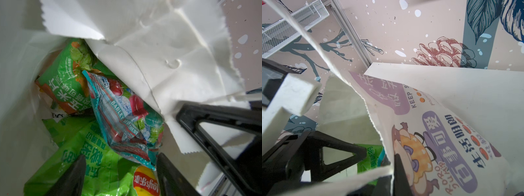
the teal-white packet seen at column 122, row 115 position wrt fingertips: right: 0.1 inches, then up: 0.7 inches, then forward: 1.3 inches
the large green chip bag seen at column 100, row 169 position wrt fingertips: left: 0.7 inches, then down: 0.4 inches, then back: 0.1 inches
